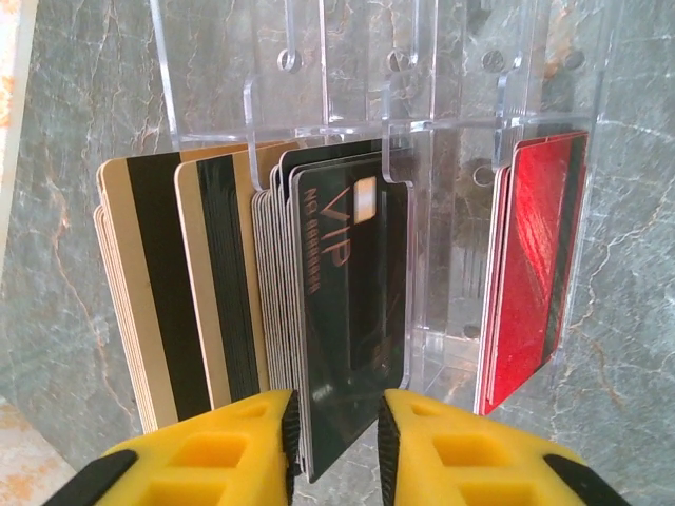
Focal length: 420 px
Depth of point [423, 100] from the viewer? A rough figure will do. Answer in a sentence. Along the camera's viewing axis, point [423, 100] is 17 cm out.
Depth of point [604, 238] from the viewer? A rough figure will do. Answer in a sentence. Along the camera's viewing axis, point [604, 238] is 15 cm out.
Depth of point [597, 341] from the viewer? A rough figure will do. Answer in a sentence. Along the camera's viewing axis, point [597, 341] is 17 cm out.
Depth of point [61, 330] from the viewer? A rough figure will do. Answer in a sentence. Along the camera's viewing axis, point [61, 330] is 34 cm out.
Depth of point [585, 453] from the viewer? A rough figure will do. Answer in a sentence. Along the camera's viewing axis, point [585, 453] is 18 cm out.
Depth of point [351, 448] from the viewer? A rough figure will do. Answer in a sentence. Along the camera's viewing axis, point [351, 448] is 24 cm out.
